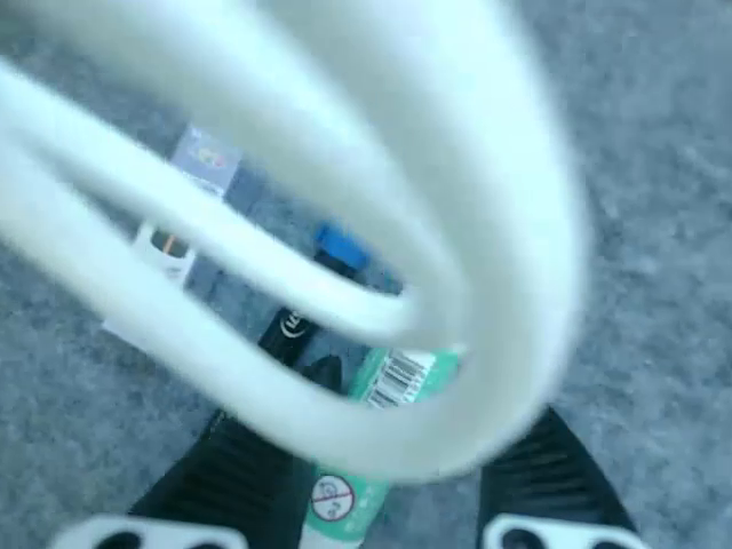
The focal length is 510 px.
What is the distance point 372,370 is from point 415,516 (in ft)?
0.128

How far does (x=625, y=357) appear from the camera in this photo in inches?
4.42

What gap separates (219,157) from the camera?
0.391ft

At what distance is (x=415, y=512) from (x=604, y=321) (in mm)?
61

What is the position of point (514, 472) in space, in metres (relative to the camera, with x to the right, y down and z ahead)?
(0.023, 0.034, 0.088)

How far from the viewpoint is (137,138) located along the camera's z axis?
131 mm

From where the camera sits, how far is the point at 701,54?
0.111m

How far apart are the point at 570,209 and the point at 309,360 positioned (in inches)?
2.74

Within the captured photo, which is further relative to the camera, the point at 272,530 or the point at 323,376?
the point at 323,376

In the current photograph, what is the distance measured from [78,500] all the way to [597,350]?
133mm

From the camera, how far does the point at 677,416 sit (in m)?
0.111

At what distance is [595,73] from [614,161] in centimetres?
2.0

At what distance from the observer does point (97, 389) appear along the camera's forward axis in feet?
0.432

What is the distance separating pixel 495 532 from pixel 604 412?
0.160 ft

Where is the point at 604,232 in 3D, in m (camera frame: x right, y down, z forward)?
(0.049, -0.009, 0.113)

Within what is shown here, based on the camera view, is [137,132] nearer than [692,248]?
No

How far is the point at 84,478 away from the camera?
0.132 metres

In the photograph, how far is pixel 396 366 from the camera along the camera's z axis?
0.108 meters

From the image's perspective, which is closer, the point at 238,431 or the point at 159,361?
the point at 238,431

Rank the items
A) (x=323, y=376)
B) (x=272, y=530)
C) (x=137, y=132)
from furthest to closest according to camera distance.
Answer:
(x=137, y=132) → (x=323, y=376) → (x=272, y=530)

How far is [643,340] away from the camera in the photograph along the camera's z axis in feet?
0.367

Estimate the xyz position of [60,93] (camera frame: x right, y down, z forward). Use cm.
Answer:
(-8.2, -4.7, 13.3)

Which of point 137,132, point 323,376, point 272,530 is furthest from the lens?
point 137,132
